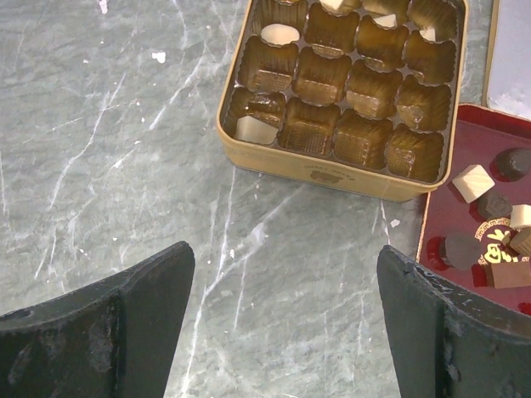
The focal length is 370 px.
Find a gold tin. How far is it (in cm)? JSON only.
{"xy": [346, 87], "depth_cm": 29.9}
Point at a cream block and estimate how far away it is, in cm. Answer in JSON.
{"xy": [473, 182], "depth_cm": 32.5}
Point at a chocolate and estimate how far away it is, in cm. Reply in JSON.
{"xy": [513, 161], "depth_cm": 33.2}
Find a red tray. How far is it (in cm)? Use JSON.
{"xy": [491, 132], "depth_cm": 35.4}
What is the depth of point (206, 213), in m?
0.310
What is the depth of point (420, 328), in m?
0.096
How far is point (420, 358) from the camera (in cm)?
9.6
